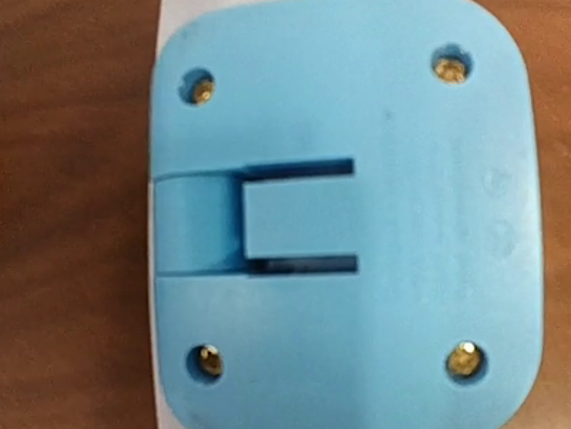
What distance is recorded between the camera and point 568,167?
0.106m

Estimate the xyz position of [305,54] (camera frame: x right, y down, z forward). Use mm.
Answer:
(3, -22, 64)

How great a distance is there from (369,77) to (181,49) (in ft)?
0.096

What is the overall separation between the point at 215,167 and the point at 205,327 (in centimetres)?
2.2

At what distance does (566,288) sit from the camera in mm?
103

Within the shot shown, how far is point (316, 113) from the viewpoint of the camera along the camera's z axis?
0.064m

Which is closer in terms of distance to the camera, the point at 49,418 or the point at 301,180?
the point at 301,180

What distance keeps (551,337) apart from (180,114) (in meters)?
0.098

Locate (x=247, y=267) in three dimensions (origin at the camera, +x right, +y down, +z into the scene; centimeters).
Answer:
(-0.6, 0.8, 6.8)

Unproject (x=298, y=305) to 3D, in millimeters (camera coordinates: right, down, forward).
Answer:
(2, 12, 62)

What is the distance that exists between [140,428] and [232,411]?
6.1 cm

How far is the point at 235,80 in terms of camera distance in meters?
0.067

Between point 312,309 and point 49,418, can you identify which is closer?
point 312,309

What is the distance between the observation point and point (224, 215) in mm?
68

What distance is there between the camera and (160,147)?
0.229 ft

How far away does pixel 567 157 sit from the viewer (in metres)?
0.106

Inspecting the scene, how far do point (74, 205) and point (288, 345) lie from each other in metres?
0.081

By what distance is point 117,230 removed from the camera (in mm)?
115

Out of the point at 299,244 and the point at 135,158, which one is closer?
the point at 299,244

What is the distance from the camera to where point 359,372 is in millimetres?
59
